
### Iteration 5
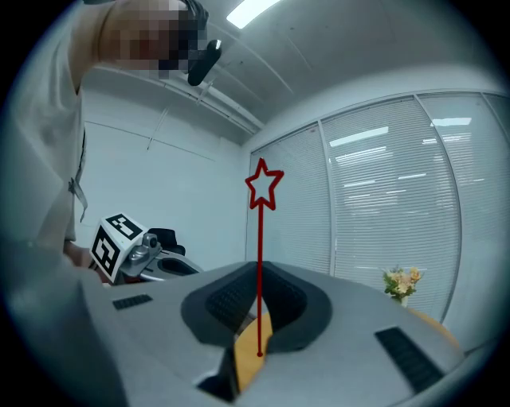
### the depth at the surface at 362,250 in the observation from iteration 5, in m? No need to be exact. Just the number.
0.7


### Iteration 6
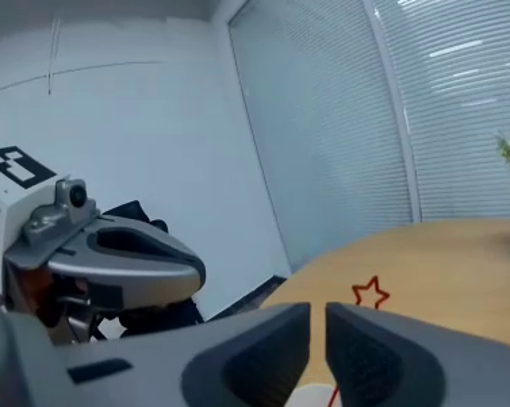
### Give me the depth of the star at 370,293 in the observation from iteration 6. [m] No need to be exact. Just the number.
0.4

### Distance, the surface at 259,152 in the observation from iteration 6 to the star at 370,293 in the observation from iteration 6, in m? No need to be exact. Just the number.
1.3

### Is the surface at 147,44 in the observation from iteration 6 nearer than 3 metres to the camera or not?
yes

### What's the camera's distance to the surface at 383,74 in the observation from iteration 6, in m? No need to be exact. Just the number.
0.7

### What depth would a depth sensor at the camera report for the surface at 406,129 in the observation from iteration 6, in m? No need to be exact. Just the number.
0.7

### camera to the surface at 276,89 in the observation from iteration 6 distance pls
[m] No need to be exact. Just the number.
1.2

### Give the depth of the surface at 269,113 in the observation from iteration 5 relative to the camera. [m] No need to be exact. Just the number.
1.7

